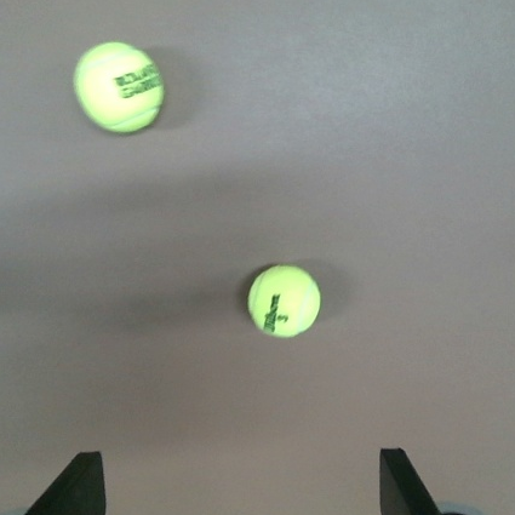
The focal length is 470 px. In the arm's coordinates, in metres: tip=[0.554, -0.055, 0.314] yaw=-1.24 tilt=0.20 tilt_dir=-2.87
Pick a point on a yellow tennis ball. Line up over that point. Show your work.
Yellow tennis ball: pixel (118, 83)
Going straight down, the gripper lands at: (262, 248)
Gap right in the picture ≈ -0.111 m
Gap up in the picture ≈ 0.149 m
Picture right, in the arm's axes = (cos(yaw), sin(yaw)) = (cos(-1.24), sin(-1.24)) = (0.325, -0.946)
Picture up, in the arm's axes = (-sin(yaw), cos(yaw)) = (0.946, 0.325)
Move = gap right × picture right + gap up × picture up = -0.111 × (0.325, -0.946) + 0.149 × (0.946, 0.325) = (0.105, 0.153) m
New position = tip + move = (0.554, -0.055) + (0.105, 0.153) = (0.659, 0.098) m
Distance to move = √(0.105² + 0.153²) = 0.186 m
Lined up before moving (within 0.02 m)? 0.186 ≥ 0.02, so no
